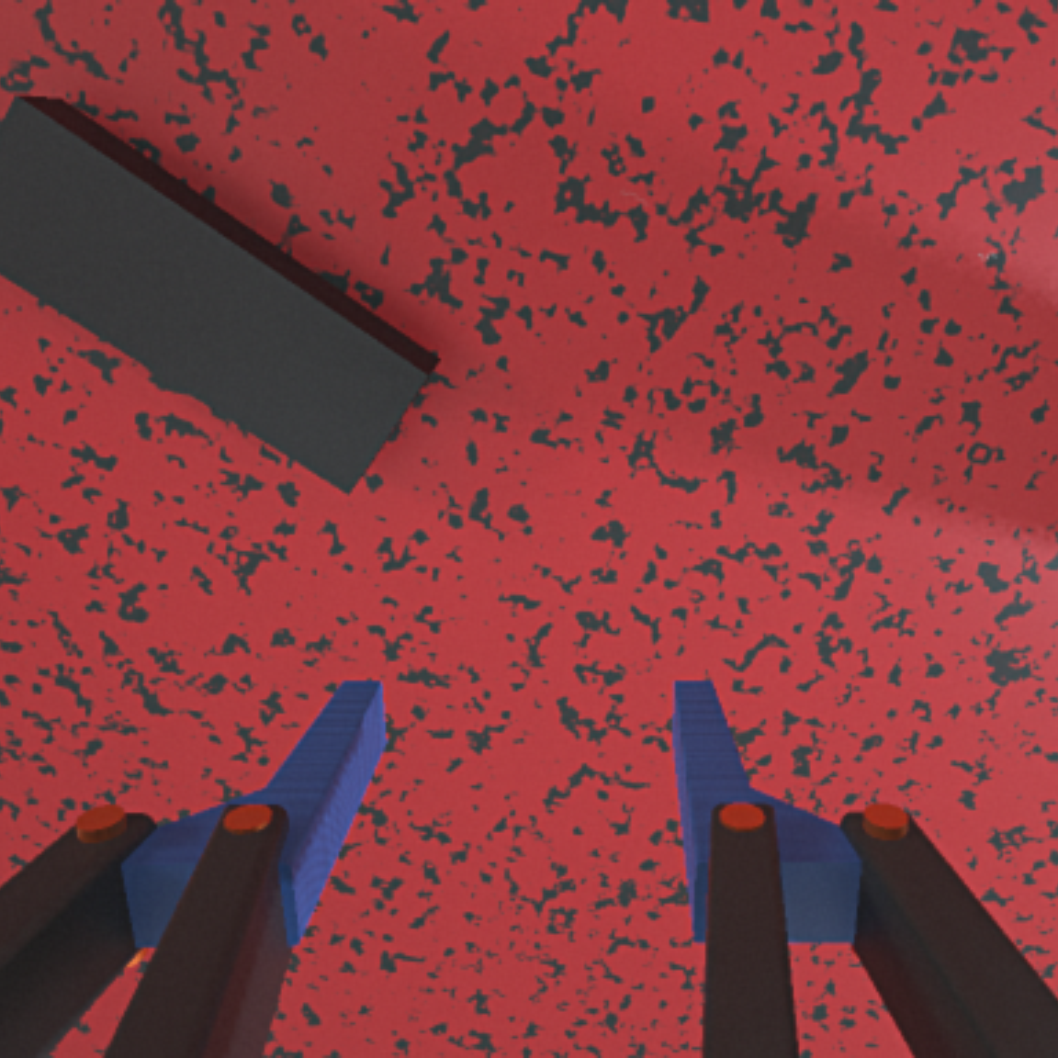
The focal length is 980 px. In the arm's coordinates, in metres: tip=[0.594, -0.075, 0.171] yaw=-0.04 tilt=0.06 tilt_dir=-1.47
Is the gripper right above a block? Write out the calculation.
Block: pixel (188, 290)
Going straight down, the gripper lands at: (565, 453)
Offset right in the picture ≈ -0.083 m
Offset up in the picture ≈ 0.044 m
Picture right, in the arm's axes = (cos(yaw), sin(yaw)) = (cos(-0.04), sin(-0.04)) = (0.999, -0.040)
Picture up, in the arm's axes = (-sin(yaw), cos(yaw)) = (0.040, 0.999)
Move = offset right * picture right + offset up * picture up = -0.083 * (0.999, -0.040) + 0.044 * (0.040, 0.999) = (-0.081, 0.047) m
New position = tip + move = (0.594, -0.075) + (-0.081, 0.047) = (0.513, -0.028) m
Length of the move = sqrt((-0.081)^2 + 0.047^2) = 0.094 m
Lined up (within 0.02 m)? 0.094 >= 0.02, so no
